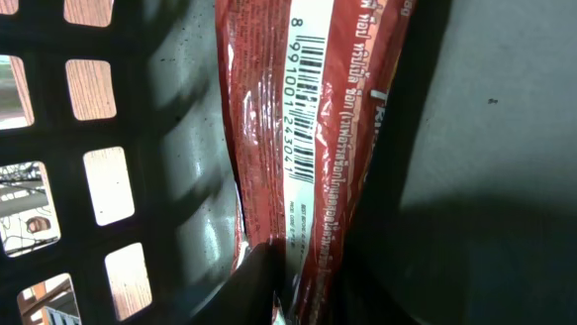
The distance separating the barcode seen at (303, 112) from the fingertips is 0.049 metres.
